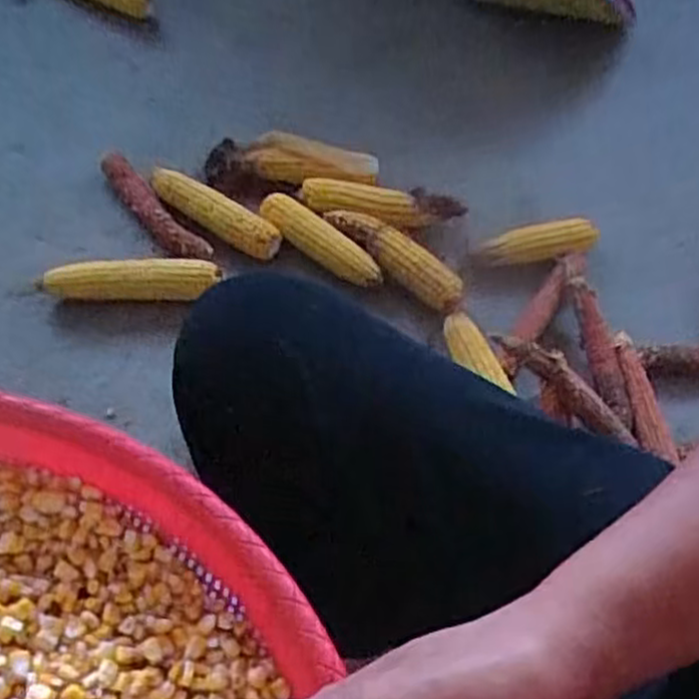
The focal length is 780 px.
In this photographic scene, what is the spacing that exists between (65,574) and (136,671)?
0.205ft

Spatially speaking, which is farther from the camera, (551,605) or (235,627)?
(235,627)

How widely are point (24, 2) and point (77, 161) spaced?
0.327 metres

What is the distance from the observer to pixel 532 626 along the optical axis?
0.971ft

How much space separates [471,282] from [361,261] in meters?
0.140

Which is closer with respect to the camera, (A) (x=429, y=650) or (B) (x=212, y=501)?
(A) (x=429, y=650)

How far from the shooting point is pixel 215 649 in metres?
0.377

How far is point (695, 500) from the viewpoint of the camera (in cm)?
31.7

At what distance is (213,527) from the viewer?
0.369m

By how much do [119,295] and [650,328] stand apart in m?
0.741

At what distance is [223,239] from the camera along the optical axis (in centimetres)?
99.0

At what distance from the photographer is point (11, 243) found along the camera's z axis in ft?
3.257

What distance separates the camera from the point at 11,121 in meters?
1.097

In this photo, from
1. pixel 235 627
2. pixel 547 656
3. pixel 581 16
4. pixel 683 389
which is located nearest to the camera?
pixel 547 656

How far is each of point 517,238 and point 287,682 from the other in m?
0.749

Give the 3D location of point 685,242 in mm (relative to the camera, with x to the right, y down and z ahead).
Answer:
(466, -149, 1086)

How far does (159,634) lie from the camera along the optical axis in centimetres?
37.5

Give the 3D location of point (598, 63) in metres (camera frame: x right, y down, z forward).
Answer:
(0.448, -0.516, 1.409)

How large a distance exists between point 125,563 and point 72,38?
0.994 m

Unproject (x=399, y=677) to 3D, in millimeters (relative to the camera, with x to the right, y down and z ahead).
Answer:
(18, 116, 278)

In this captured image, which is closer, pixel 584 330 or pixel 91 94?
pixel 584 330

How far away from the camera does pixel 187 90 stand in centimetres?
121.3

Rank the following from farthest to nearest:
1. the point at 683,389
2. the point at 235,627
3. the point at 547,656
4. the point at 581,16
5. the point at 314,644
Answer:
the point at 581,16 → the point at 683,389 → the point at 235,627 → the point at 314,644 → the point at 547,656
